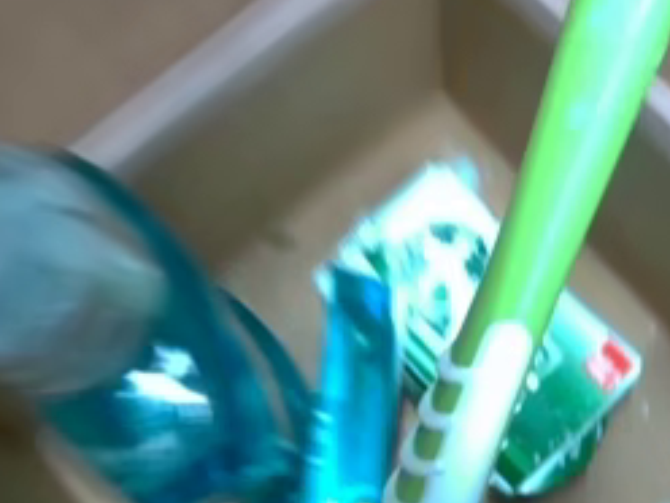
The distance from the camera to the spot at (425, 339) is 257 mm.
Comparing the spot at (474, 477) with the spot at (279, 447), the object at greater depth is the spot at (279, 447).
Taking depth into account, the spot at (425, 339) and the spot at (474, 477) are 173 mm apart.
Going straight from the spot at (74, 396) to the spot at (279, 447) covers 48 mm.
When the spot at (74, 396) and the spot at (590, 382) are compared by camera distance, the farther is the spot at (590, 382).
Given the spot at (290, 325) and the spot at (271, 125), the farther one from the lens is the spot at (290, 325).
